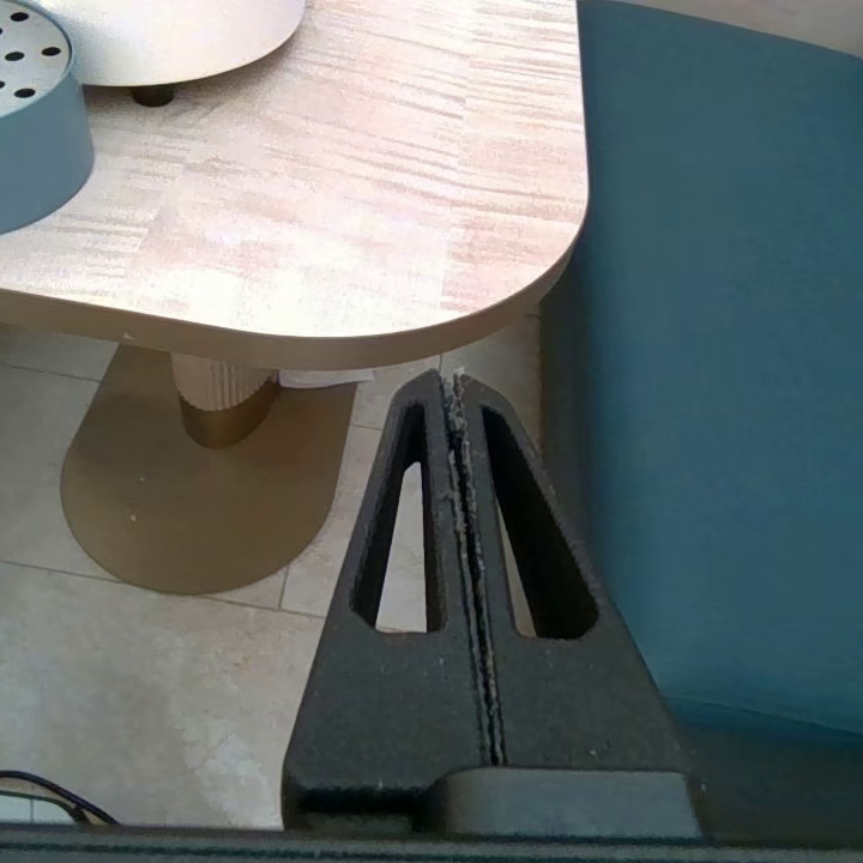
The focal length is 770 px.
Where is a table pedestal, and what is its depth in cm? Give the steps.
Position in the image: (205, 469)
Edges: (68, 455), (331, 501)
Size in the image = sqrt((331 - 68)^2 + (501 - 455)^2) = 267 px
Actual size ≈ 38.4 cm
Depth = focal length * actual size / size in the image = 770 * 38.4 / 267 = 110.7 cm
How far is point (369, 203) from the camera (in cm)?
36.4
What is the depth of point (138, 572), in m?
1.01
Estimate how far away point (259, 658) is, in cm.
96.8
